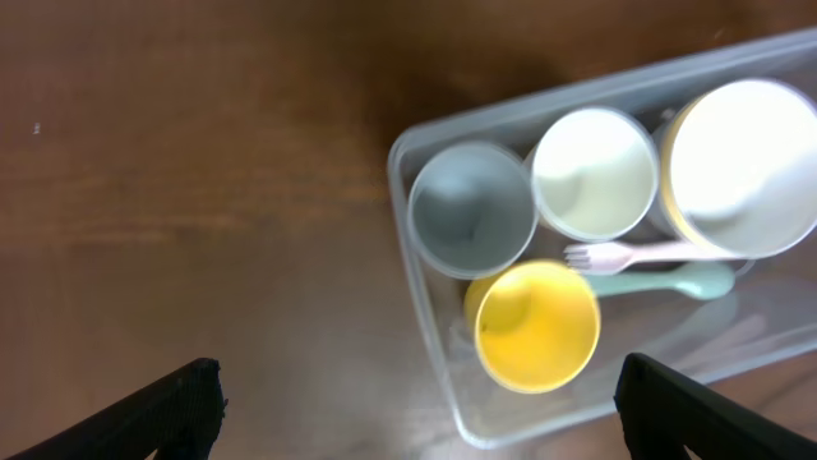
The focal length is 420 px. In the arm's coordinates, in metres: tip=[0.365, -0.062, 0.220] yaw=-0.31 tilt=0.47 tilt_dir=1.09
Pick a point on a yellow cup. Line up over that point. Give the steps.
Yellow cup: at (531, 306)
Where the gripper would land: (384, 274)
Gap right in the image: about 0.107 m
Gap up in the image: about -0.019 m
Image right, in the arm's axes = (cos(yaw), sin(yaw)) = (cos(-0.31), sin(-0.31)) = (0.952, -0.305)
Image up, in the arm's axes = (-sin(yaw), cos(yaw)) = (0.305, 0.952)
Move = gap right * image right + gap up * image up = 0.107 * (0.952, -0.305) + (-0.019) * (0.305, 0.952) = (0.096, -0.051) m
Goal = tip + move = (0.365, -0.062) + (0.096, -0.051) = (0.461, -0.113) m
Distance to move = sqrt(0.096^2 + (-0.051)^2) = 0.109 m
Already lined up (within 0.02 m)? 0.109 >= 0.02, so no
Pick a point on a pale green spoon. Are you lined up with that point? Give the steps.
Pale green spoon: at (702, 280)
Where the gripper would land: (384, 274)
Gap right in the image: about 0.263 m
Gap up in the image: about -0.004 m
Image right, in the arm's axes = (cos(yaw), sin(yaw)) = (cos(-0.31), sin(-0.31)) = (0.952, -0.305)
Image up, in the arm's axes = (-sin(yaw), cos(yaw)) = (0.305, 0.952)
Move = gap right * image right + gap up * image up = 0.263 * (0.952, -0.305) + (-0.004) * (0.305, 0.952) = (0.249, -0.084) m
Goal = tip + move = (0.365, -0.062) + (0.249, -0.084) = (0.614, -0.146) m
Distance to move = sqrt(0.249^2 + (-0.084)^2) = 0.263 m
Lined up (within 0.02 m)? 0.263 >= 0.02, so no
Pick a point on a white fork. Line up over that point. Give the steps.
White fork: at (603, 257)
Where the gripper would land: (384, 274)
Gap right in the image: about 0.175 m
Gap up in the image: about 0.015 m
Image right, in the arm's axes = (cos(yaw), sin(yaw)) = (cos(-0.31), sin(-0.31)) = (0.952, -0.305)
Image up, in the arm's axes = (-sin(yaw), cos(yaw)) = (0.305, 0.952)
Move = gap right * image right + gap up * image up = 0.175 * (0.952, -0.305) + 0.015 * (0.305, 0.952) = (0.171, -0.039) m
Goal = tip + move = (0.365, -0.062) + (0.171, -0.039) = (0.536, -0.101) m
Distance to move = sqrt(0.171^2 + (-0.039)^2) = 0.175 m
Already lined up (within 0.02 m)? 0.175 >= 0.02, so no
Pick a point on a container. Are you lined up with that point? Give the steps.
Container: at (719, 337)
Where the gripper would land: (384, 274)
Gap right in the image: about 0.284 m
Gap up in the image: about -0.054 m
Image right, in the arm's axes = (cos(yaw), sin(yaw)) = (cos(-0.31), sin(-0.31)) = (0.952, -0.305)
Image up, in the arm's axes = (-sin(yaw), cos(yaw)) = (0.305, 0.952)
Move = gap right * image right + gap up * image up = 0.284 * (0.952, -0.305) + (-0.054) * (0.305, 0.952) = (0.254, -0.138) m
Goal = tip + move = (0.365, -0.062) + (0.254, -0.138) = (0.619, -0.200) m
Distance to move = sqrt(0.254^2 + (-0.138)^2) = 0.289 m
Lined up (within 0.02 m)? 0.289 >= 0.02, so no
